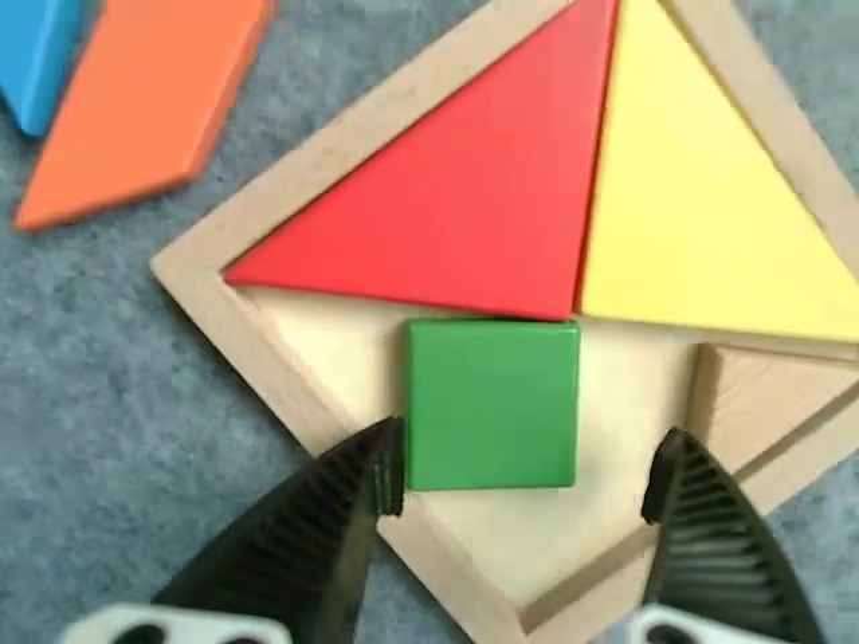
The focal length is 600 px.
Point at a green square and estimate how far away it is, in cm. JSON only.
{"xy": [493, 401], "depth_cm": 13.0}
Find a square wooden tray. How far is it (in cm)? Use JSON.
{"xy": [203, 278], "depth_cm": 12.3}
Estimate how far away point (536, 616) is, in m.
0.141
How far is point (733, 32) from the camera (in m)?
0.126
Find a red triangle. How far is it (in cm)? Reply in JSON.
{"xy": [457, 188], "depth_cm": 12.4}
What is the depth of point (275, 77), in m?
0.125
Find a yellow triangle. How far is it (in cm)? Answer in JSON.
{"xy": [706, 203], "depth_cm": 12.9}
